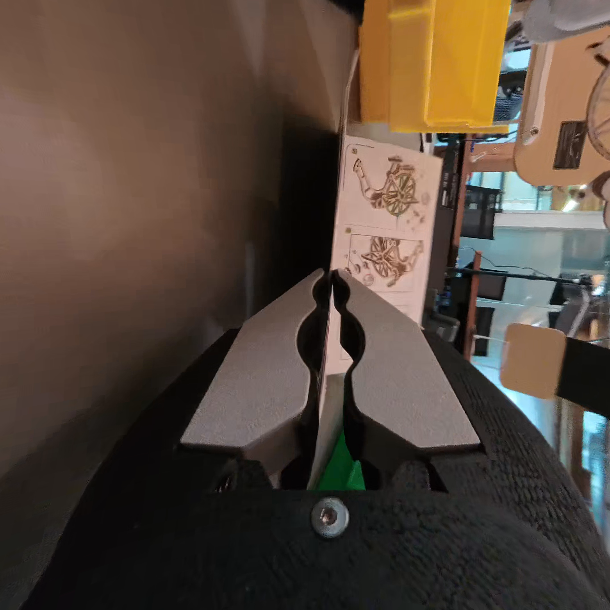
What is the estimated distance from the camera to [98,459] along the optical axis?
90 mm

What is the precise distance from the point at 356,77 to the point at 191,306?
208mm

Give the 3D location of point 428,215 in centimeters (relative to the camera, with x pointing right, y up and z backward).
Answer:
(6.9, 5.0, -16.7)

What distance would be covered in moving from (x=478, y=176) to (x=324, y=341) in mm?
4795

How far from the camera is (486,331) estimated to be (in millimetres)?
2463

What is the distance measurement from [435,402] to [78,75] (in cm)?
10.8

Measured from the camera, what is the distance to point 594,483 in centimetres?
285.6

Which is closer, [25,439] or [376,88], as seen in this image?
[25,439]

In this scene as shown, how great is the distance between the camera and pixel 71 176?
7.5 centimetres

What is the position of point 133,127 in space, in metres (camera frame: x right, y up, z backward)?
(-0.044, 0.046, -0.085)

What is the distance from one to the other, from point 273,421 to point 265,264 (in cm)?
8.9

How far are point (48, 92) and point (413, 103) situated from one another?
19.8 centimetres

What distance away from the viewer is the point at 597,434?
118.33 inches

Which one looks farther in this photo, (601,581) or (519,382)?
(519,382)

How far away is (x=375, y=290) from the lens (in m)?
0.165

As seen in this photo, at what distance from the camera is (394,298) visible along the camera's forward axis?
17.2cm

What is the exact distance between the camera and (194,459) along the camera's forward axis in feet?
0.214

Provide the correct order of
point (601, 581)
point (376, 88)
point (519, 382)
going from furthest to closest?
point (519, 382) > point (376, 88) > point (601, 581)

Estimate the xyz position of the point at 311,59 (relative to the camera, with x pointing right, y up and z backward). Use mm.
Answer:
(4, 127, -160)

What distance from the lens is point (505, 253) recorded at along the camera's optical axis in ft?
11.709

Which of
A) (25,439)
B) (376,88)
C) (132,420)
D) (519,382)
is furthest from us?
(519,382)

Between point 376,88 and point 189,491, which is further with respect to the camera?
point 376,88

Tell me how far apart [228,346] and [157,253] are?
0.035m
